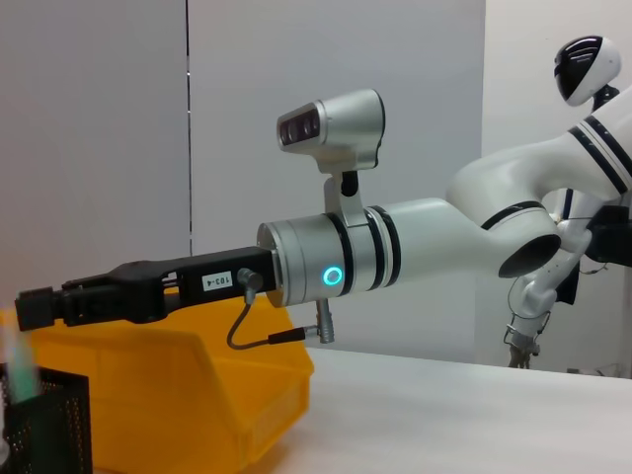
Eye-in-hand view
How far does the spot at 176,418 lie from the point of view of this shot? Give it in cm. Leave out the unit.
43.5

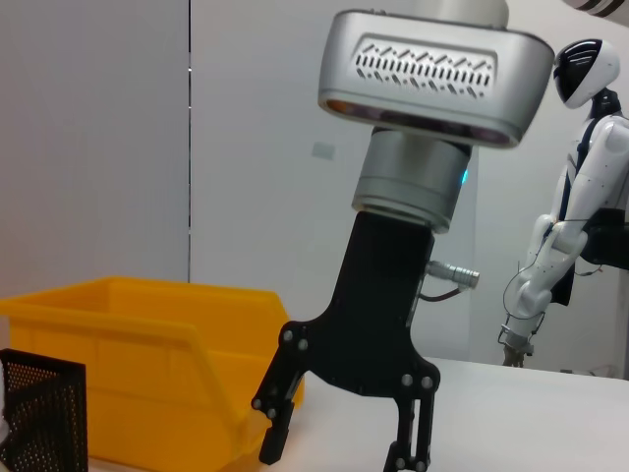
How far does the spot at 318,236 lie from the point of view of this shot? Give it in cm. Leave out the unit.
83.6

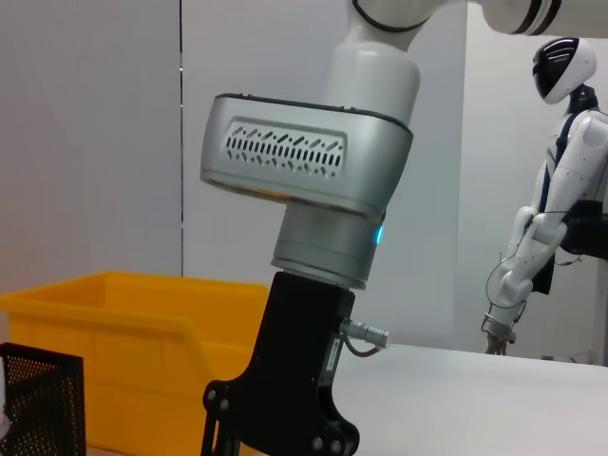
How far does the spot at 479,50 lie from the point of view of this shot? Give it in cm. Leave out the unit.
208.3

